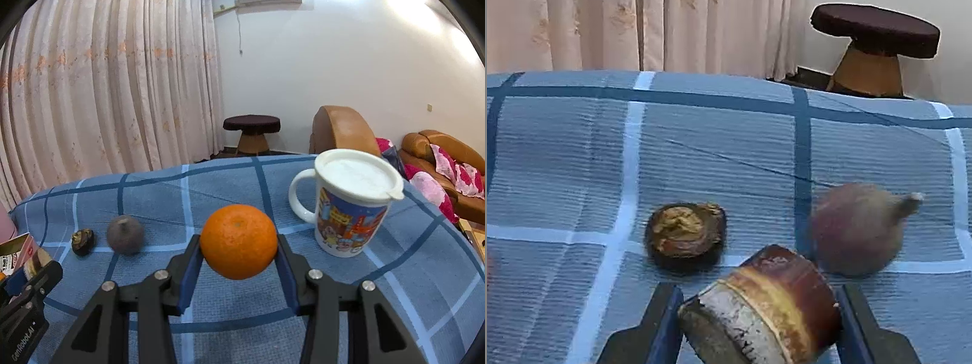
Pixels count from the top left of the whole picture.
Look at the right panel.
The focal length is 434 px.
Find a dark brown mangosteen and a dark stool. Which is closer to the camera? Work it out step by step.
Dark brown mangosteen: at (685, 236), depth: about 21.2 cm
Dark stool: at (874, 45), depth: about 183.5 cm
Comparison: 21.2 < 183.5
Closer: dark brown mangosteen
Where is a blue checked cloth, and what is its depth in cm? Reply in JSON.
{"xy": [723, 150], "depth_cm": 26.0}
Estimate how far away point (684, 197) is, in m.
0.254
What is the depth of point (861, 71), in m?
1.924
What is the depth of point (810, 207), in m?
0.259
